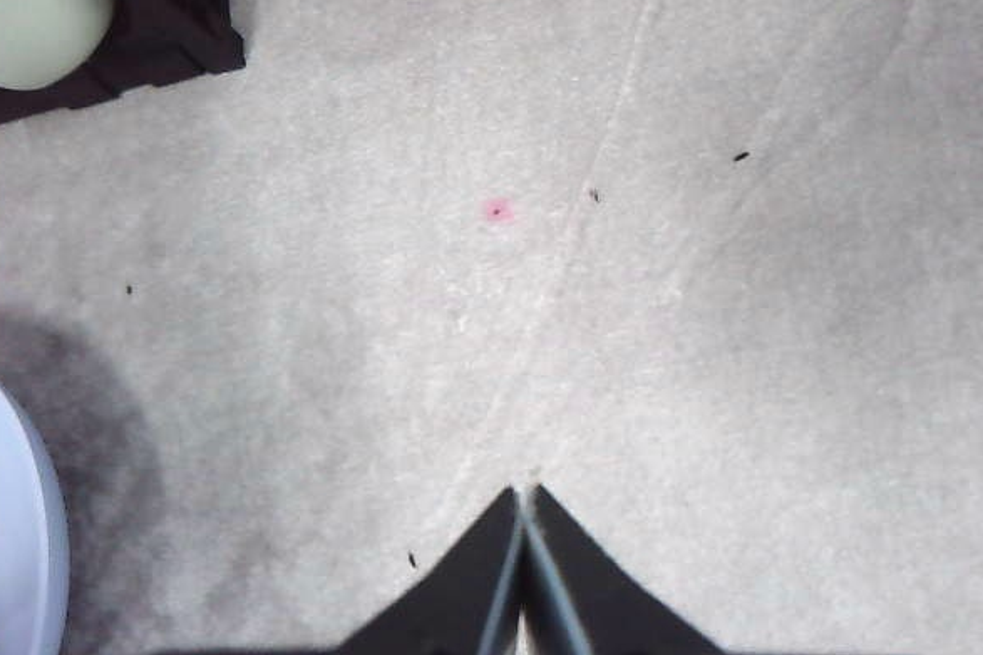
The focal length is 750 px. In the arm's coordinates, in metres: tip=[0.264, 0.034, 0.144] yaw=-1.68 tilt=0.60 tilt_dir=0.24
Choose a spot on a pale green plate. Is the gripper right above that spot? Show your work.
Pale green plate: at (37, 17)
Spot straight below the gripper: (611, 505)
Error right in the image ≈ -0.174 m
Error up in the image ≈ 0.153 m
Image right, in the arm's axes = (cos(yaw), sin(yaw)) = (cos(-1.68), sin(-1.68)) = (-0.109, -0.994)
Image up, in the arm's axes = (-sin(yaw), cos(yaw)) = (0.994, -0.109)
Move = error right · image right + error up · image up = -0.174 · (-0.109, -0.994) + 0.153 · (0.994, -0.109) = (0.171, 0.156) m
New position = tip + move = (0.264, 0.034) + (0.171, 0.156) = (0.435, 0.190) m
Length of the move = √(0.171² + 0.156²) = 0.231 m
Lined up (within 0.02 m)? 0.231 ≥ 0.02, so no
